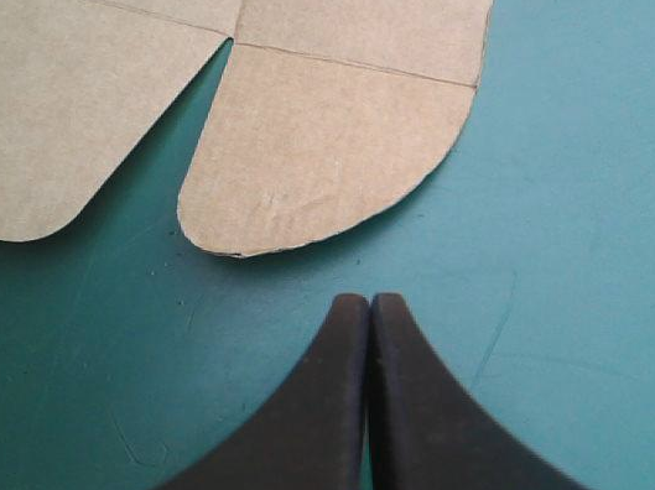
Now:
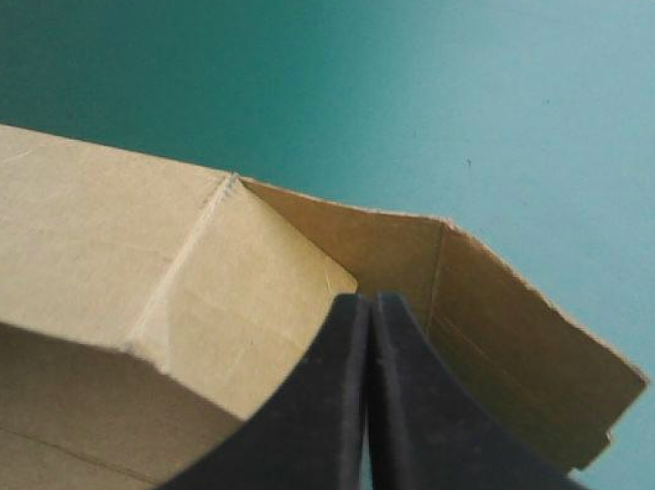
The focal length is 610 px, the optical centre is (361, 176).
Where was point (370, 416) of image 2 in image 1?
on the gripper
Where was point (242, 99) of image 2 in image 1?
out of view
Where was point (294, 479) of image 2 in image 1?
on the gripper
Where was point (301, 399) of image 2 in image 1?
on the gripper
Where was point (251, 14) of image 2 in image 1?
out of view
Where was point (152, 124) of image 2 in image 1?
out of view
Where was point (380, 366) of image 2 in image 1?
on the gripper
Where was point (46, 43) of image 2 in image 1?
out of view
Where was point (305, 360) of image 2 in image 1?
on the gripper
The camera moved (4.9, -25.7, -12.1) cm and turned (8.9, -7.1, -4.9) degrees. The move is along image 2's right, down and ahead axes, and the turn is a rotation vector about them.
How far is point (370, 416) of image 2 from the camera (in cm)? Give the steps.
Same point in image 1: it moves with the camera, so can't triangulate
Depth by eye ~ 10.1 cm
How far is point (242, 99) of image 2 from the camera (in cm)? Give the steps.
Same point in image 1: out of view, so can't triangulate
Depth by eye ~ 52.2 cm
